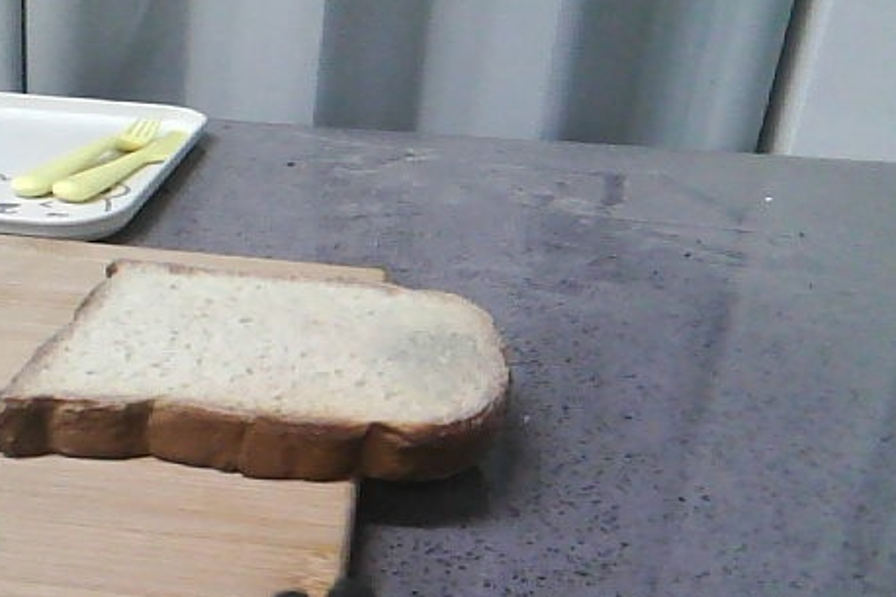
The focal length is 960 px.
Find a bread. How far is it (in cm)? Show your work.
Pixel: (212, 368)
Endpoints: (34, 355), (506, 396)
Apparent size = sqrt((506 - 34)^2 + (396 - 355)^2) = 474 px
Actual size: about 13.4 cm
Depth = focal length * actual size / apparent size = 960 * 13.4 / 474 = 27.1 cm
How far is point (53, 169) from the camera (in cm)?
52.7
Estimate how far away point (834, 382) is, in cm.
36.3
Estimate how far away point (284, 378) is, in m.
0.27
